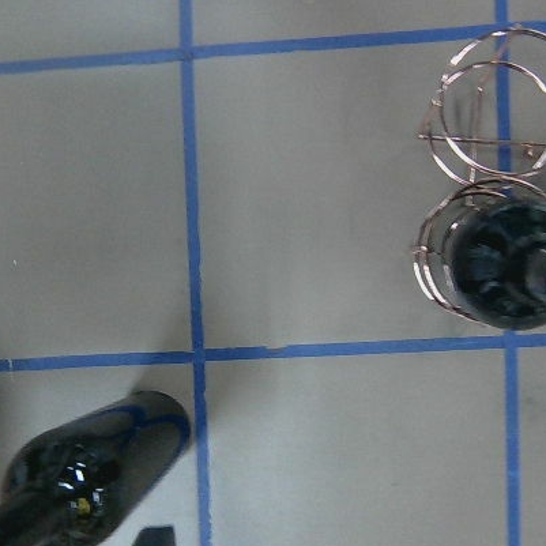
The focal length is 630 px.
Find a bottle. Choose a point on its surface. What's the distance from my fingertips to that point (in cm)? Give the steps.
Where the fingertips would meet: at (365, 536), depth ≈ 16.0 cm
Bottle: at (76, 479), depth ≈ 33.7 cm
Ahead = object depth - fingertip depth = 33.7 - 16.0 = 17.7 cm
Right of the fingertips ≈ -14.3 cm
Down from the fingertips ≈ 3.7 cm
Distance = √(ahead² + right² + down²) = √(17.7² + (-14.3)² + 3.7²) = 23.1 cm
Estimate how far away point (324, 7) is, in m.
0.482
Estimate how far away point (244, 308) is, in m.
0.496
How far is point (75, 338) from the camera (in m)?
0.505
